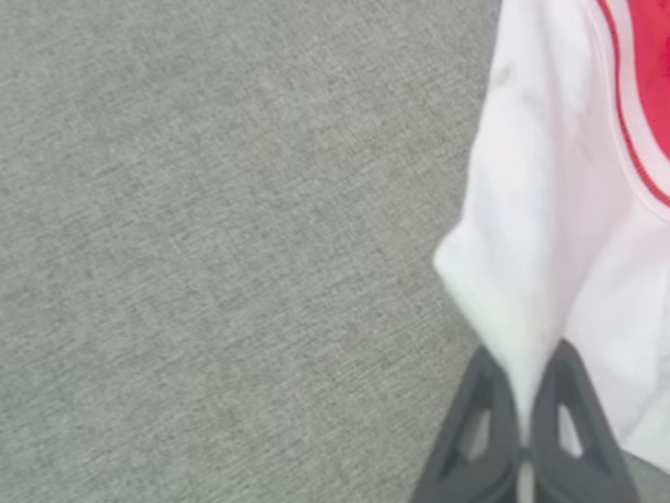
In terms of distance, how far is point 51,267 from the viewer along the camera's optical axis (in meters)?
0.231

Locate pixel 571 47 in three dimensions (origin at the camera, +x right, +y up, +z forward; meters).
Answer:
(0.050, 0.045, 0.157)

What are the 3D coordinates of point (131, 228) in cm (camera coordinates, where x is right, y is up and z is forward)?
(-5.4, 0.6, 23.1)

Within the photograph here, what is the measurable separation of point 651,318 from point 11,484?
0.160 meters

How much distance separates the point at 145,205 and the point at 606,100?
13.4 cm

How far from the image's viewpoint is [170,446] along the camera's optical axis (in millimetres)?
198

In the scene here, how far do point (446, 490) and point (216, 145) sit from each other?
17.7 centimetres

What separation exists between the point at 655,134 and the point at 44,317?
0.168 m

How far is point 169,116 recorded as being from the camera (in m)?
0.248

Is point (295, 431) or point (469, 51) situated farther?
point (469, 51)

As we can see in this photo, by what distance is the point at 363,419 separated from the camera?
0.620 feet

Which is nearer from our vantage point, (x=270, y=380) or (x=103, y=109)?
(x=270, y=380)

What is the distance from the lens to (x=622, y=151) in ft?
0.541

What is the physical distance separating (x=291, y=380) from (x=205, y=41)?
0.120m

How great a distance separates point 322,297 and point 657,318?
0.312 feet

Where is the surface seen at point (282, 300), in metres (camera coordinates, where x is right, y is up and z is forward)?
(-0.013, -0.013, 0.209)

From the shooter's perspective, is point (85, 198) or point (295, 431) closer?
point (295, 431)

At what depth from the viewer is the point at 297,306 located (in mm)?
207

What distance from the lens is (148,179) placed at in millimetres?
237

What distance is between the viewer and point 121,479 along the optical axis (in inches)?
7.77

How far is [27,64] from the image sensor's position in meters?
0.274
